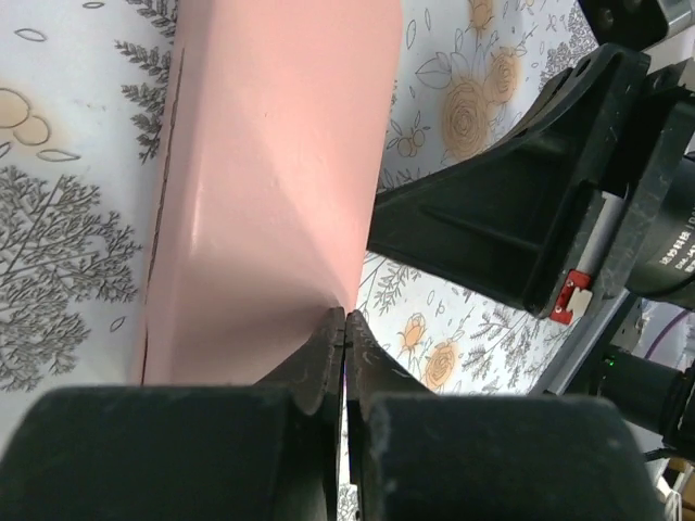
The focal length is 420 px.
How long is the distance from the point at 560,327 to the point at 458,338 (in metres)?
0.150

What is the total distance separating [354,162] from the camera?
0.146m

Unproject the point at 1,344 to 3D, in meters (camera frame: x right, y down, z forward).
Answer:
(-0.098, 0.023, 0.118)

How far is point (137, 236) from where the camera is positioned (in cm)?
13.5

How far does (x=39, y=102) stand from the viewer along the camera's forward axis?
0.370 feet

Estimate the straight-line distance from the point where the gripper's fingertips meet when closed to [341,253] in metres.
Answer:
0.023

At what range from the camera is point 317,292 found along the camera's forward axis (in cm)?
14.6

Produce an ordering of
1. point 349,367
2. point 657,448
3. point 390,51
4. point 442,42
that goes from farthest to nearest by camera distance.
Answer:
point 657,448 > point 442,42 > point 390,51 > point 349,367

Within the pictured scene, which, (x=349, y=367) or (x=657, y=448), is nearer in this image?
(x=349, y=367)

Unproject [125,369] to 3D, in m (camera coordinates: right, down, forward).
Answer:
(-0.075, 0.035, 0.141)

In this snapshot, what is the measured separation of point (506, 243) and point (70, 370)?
0.158 metres

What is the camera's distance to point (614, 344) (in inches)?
16.60

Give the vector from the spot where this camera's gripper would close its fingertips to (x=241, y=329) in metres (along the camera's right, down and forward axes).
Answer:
(-0.031, 0.001, -0.019)

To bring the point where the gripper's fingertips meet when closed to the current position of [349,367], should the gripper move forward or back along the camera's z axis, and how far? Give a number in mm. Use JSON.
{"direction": "back", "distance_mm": 54}

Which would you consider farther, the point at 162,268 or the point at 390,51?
the point at 390,51

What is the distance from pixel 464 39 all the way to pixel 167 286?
0.615 feet

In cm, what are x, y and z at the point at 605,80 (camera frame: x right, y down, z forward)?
(9.2, -6.6, 15.0)

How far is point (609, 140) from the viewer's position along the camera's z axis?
5.87 inches

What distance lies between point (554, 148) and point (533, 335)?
0.212 meters

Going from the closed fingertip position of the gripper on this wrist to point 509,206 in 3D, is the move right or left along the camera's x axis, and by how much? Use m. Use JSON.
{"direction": "right", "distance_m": 0.065}

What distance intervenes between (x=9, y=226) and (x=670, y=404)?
1.516 feet

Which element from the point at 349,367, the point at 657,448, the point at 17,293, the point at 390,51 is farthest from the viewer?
the point at 657,448

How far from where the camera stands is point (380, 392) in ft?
0.260

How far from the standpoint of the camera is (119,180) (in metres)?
0.129

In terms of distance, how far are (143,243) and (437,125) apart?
5.85 inches

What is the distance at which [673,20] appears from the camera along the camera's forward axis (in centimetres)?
16.3

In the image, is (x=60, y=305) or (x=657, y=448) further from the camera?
(x=657, y=448)
